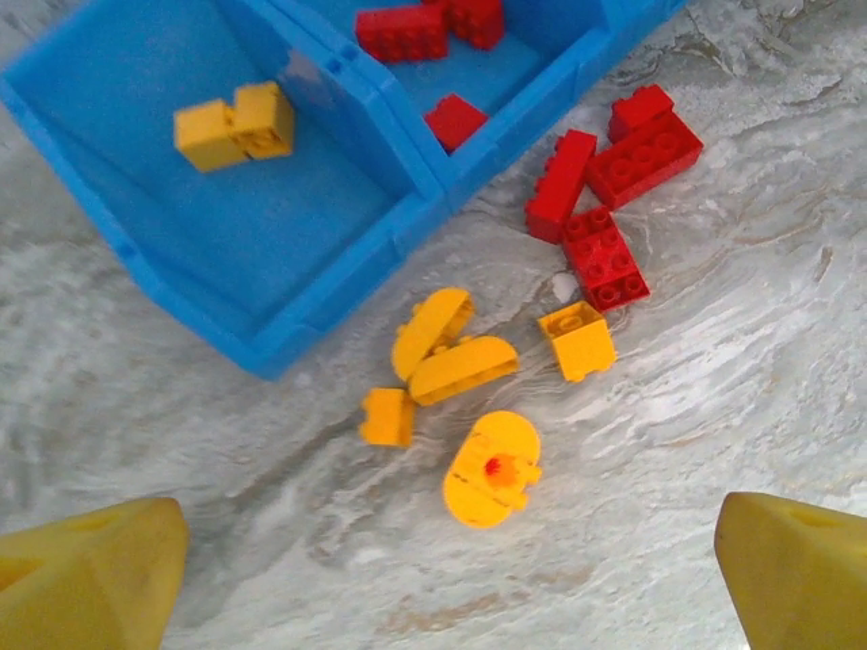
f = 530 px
Operator: After a horizontal flip of the image, would the small block at (389, 416) sit on the left side of the cube at (579, 340)?
Options: no | yes
Robot: no
Operator: If a robot correctly reported which side of the cube at (579, 340) the small block at (389, 416) is on, what did it report, left or right?
Options: left | right
Robot: left
